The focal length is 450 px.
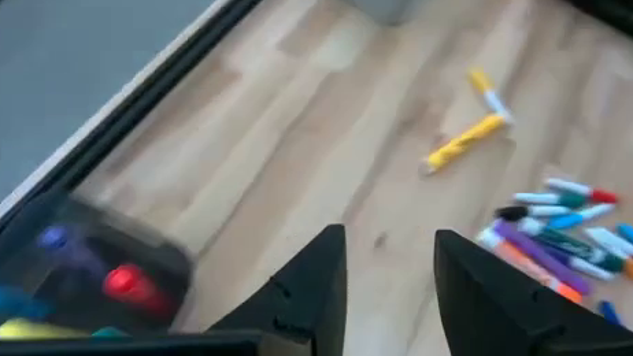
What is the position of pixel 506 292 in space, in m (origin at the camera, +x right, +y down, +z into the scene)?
(0.031, 0.019, 0.071)

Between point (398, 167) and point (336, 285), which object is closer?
point (336, 285)

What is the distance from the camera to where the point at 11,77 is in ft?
4.636

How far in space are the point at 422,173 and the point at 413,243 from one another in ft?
0.268

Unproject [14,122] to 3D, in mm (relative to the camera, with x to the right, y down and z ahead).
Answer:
(-874, -162, 1360)

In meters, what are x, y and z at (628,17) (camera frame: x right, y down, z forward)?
(0.453, -0.234, 0.598)

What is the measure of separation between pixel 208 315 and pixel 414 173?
0.254 meters

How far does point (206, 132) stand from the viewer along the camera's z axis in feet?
1.575

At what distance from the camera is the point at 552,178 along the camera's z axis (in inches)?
19.67

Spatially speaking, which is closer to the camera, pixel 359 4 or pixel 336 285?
pixel 336 285

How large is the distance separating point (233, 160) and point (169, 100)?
3.90 inches

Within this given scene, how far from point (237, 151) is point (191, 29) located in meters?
0.161

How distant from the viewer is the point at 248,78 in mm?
512

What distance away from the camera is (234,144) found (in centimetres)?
47.8

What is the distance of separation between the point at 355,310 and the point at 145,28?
1415mm

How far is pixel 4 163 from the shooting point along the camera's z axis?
130.8cm

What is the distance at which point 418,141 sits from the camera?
0.504 m

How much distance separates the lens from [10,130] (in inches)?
53.02

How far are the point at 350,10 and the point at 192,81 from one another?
0.221m

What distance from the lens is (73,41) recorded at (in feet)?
4.872

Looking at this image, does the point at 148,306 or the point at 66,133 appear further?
the point at 66,133

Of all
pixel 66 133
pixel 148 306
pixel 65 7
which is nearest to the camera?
pixel 148 306

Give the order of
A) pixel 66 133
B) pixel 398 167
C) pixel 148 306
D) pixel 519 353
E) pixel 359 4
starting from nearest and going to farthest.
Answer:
pixel 519 353
pixel 148 306
pixel 398 167
pixel 359 4
pixel 66 133
